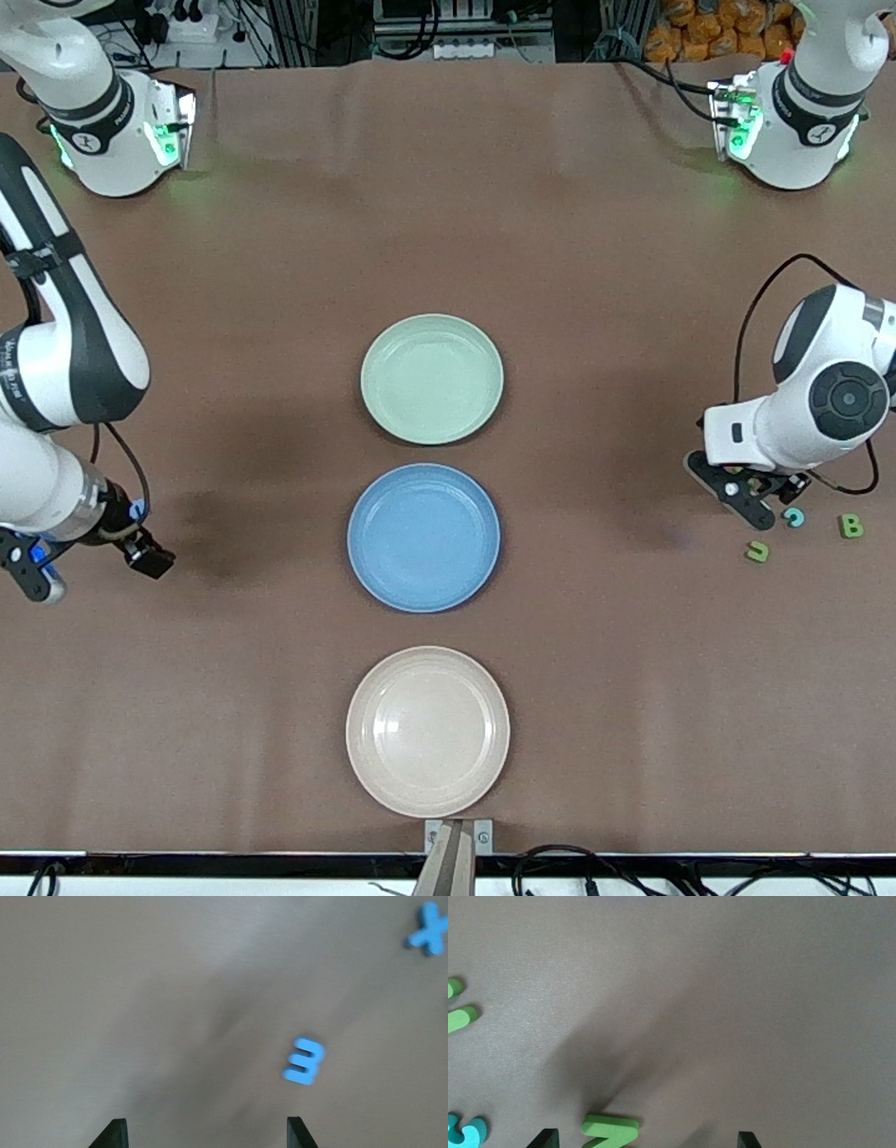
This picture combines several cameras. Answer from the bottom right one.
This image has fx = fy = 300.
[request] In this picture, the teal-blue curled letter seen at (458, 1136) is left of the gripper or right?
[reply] left
